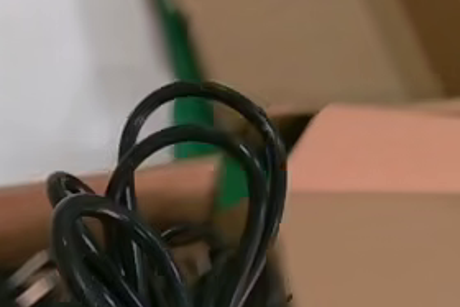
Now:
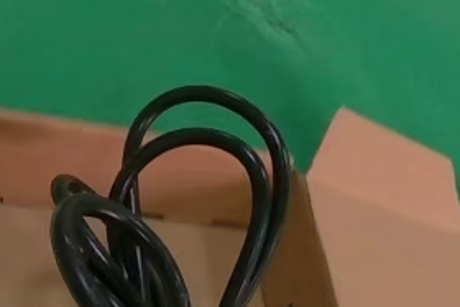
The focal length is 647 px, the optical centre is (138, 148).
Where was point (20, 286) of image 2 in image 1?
out of view
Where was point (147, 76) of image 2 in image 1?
out of view
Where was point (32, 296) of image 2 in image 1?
out of view
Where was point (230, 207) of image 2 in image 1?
out of view
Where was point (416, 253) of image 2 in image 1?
out of view
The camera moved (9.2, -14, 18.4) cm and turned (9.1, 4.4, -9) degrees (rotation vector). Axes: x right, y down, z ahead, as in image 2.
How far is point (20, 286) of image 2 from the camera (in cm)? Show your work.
In image 1: out of view, so can't triangulate
Estimated depth: about 30.7 cm
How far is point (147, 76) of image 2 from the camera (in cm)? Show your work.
In image 1: out of view, so can't triangulate
Estimated depth: about 41.6 cm
